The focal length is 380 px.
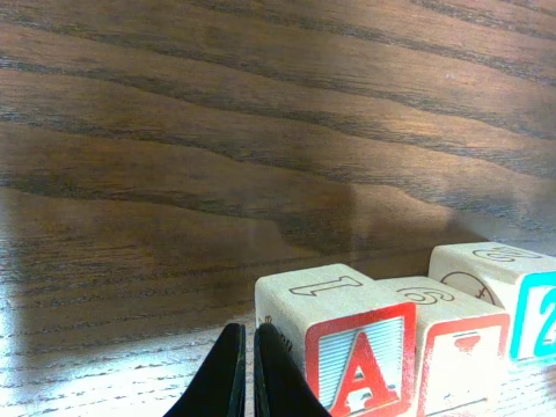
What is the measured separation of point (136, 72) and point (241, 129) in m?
0.03

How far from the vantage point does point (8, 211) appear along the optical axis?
0.255 feet

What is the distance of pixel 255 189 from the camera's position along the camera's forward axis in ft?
0.33

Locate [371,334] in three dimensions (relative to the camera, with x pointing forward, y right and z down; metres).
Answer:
(0.085, 0.020, 0.028)

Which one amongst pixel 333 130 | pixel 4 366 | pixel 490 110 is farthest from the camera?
pixel 490 110

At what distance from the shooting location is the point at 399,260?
12.6 cm

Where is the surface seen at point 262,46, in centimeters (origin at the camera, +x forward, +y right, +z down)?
(9.6, -0.4, -4.1)

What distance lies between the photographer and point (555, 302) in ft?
0.36

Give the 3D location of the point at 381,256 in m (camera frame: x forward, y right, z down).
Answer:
(0.123, 0.033, 0.015)

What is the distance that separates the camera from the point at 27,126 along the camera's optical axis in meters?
0.08

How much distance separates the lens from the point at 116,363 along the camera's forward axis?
3.66 inches

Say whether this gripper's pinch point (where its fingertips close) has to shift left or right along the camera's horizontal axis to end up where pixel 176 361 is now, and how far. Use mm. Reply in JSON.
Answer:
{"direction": "left", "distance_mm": 19}

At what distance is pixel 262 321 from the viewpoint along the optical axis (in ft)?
0.33

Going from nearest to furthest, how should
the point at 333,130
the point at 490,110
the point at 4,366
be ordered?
the point at 4,366 < the point at 333,130 < the point at 490,110

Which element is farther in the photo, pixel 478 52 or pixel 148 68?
pixel 478 52

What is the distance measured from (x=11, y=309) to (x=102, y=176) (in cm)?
3.7

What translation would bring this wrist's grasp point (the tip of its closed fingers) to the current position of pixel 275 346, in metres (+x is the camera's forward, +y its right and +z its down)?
(-0.016, 0.008, -0.005)

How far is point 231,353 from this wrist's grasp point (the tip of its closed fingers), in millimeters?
20

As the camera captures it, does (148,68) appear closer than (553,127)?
Yes

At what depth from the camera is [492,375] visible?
0.11 meters

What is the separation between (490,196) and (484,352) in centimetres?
5.9

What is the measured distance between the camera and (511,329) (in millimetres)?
106

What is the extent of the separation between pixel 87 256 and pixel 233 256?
3.7 cm

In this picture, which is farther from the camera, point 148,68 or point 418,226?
point 418,226

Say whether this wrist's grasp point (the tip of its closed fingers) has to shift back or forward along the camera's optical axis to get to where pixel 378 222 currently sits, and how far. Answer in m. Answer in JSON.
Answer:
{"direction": "forward", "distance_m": 0.025}

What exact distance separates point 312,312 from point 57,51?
0.08m
